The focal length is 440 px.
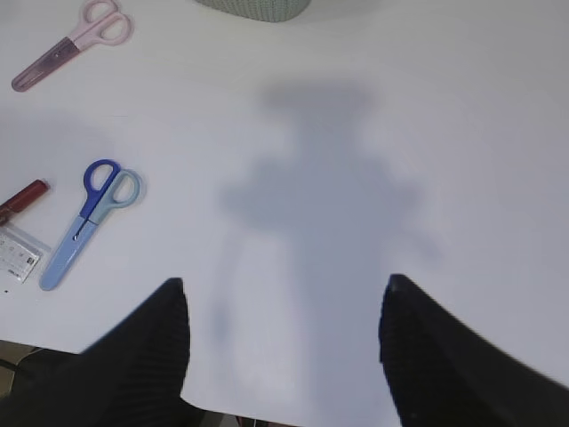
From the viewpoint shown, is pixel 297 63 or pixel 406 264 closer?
pixel 406 264

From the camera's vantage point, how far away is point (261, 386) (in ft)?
1.191

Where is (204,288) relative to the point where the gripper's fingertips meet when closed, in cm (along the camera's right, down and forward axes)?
(-6.9, 5.4, 25.5)

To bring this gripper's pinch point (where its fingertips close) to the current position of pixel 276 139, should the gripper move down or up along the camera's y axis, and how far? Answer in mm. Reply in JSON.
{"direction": "up", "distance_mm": 78}

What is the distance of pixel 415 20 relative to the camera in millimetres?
421

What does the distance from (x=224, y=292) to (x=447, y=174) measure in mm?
223

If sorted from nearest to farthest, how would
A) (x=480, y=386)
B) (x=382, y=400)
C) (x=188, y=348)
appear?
(x=480, y=386)
(x=188, y=348)
(x=382, y=400)

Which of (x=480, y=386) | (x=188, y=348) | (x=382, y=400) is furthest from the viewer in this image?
(x=382, y=400)

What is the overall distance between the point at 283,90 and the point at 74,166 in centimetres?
20.2

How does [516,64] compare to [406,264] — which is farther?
[516,64]

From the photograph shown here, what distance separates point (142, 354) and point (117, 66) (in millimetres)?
384

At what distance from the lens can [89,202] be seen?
1.253 feet

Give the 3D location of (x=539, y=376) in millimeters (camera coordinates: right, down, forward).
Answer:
(42, 30, 73)

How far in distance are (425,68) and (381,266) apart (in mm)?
189

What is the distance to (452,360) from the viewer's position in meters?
0.077

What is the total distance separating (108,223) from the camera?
38.6 centimetres

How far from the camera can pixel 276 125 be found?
0.402m

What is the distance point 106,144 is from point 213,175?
0.102 m

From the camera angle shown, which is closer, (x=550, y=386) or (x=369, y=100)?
(x=550, y=386)

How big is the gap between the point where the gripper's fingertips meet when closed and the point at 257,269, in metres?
0.262

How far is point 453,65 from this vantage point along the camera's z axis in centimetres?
41.3

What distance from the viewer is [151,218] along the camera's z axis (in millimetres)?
387

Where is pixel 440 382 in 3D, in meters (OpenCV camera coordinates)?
(0.028, 0.034, 0.081)

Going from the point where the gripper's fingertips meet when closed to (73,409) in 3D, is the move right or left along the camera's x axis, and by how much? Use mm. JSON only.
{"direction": "left", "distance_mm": 30}

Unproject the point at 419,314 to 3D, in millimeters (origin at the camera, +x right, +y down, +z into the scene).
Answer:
(29, 25, 94)

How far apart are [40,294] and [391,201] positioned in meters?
0.314

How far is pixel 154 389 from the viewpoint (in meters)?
0.092
